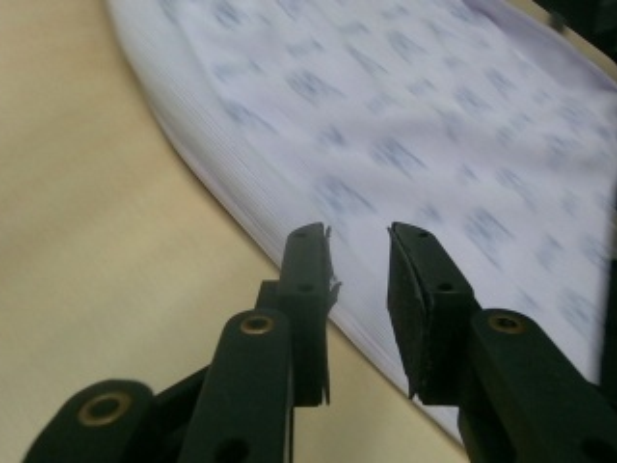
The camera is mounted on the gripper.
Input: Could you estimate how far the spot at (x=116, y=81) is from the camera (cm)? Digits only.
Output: 19.2
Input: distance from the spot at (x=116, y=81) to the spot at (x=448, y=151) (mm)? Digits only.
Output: 173
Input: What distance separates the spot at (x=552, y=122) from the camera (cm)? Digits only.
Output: 29.3
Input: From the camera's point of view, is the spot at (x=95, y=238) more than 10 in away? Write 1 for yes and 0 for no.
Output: 0
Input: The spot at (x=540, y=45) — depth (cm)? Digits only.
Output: 34.3
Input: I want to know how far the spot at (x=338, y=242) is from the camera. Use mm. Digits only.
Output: 175
